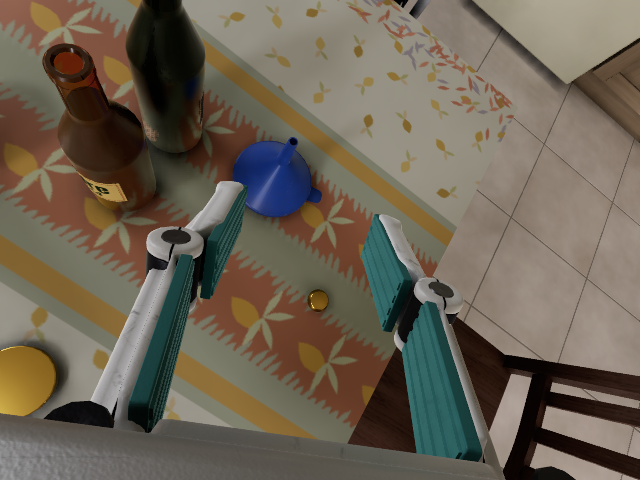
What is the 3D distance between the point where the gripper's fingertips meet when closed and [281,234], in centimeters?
38.6

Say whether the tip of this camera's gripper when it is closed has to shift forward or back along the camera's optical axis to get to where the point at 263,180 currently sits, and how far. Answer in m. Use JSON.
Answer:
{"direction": "forward", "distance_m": 0.344}

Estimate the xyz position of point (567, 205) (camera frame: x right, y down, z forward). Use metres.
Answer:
(1.152, -0.161, 1.815)

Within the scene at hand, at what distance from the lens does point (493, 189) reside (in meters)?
1.70

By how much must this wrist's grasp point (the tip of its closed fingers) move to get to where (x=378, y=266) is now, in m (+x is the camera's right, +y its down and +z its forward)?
(0.031, 0.012, -0.006)

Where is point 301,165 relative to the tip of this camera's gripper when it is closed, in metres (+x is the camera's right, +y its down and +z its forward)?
(-0.020, -0.105, 0.378)

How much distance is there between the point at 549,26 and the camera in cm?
175.4

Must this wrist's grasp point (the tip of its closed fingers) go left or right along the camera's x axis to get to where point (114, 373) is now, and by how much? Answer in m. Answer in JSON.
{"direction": "left", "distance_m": 0.037}

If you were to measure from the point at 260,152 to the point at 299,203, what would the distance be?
90 mm

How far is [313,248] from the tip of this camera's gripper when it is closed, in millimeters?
394

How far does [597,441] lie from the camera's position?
1591 millimetres

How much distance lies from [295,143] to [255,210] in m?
0.13

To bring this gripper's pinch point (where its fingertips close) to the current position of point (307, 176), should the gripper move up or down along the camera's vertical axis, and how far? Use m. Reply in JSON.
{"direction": "up", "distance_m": 0.092}

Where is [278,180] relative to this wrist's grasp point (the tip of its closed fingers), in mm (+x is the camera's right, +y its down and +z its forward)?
(-49, -78, 341)

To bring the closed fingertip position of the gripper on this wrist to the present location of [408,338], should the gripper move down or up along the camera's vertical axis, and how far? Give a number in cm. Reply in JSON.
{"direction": "down", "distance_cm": 3.4}

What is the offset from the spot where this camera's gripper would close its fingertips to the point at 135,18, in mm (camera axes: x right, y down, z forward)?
(-155, -193, 168)

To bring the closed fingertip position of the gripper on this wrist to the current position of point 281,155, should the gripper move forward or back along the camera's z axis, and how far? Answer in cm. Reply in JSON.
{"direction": "forward", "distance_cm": 30.8}

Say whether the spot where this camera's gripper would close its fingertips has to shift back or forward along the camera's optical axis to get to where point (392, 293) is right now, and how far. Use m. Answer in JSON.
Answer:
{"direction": "back", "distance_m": 0.031}

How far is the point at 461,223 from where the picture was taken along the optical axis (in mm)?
1607

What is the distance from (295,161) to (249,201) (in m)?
0.08
